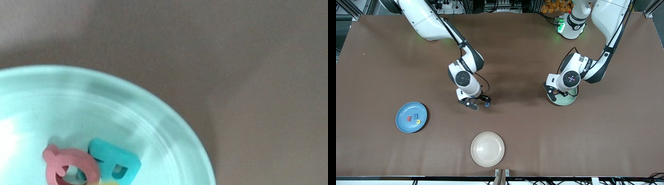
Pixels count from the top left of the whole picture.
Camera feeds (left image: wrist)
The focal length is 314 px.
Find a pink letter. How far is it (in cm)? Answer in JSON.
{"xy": [67, 169], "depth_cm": 18.3}
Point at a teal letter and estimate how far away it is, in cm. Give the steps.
Position in the image: (115, 163)
Opposite edges: (88, 152), (136, 174)
Size in the image = sqrt((136 - 88)^2 + (174 - 152)^2) = 53 px
True size: about 3.3 cm
Depth = focal length * true size / size in the image = 314 * 3.3 / 53 = 19.6 cm
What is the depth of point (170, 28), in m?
0.17
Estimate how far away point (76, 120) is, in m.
0.18
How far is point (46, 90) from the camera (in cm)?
16.9
